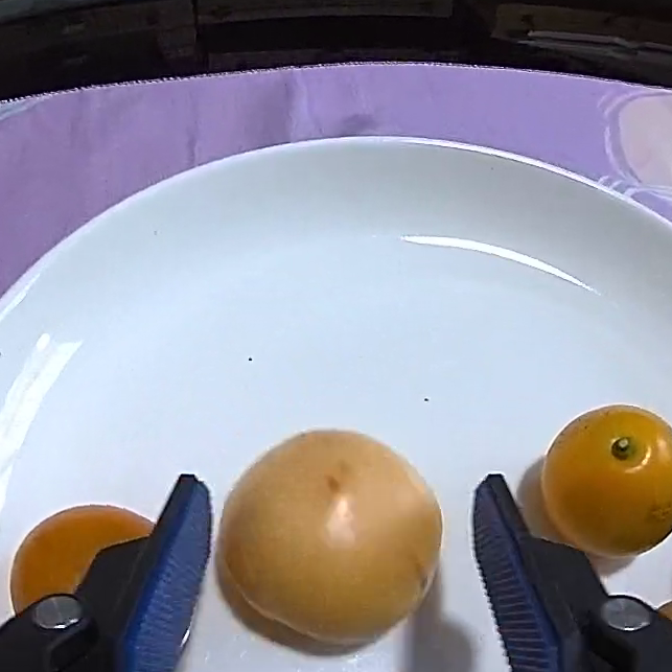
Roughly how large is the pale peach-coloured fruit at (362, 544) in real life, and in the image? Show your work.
Physical size ≈ 4.5 cm
Endpoints: (223, 513), (438, 561)
Size in the image = √((438 - 223)² + (561 - 513)²) = 220 px
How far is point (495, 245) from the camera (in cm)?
20.7
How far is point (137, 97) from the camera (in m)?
0.276
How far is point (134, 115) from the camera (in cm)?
26.8
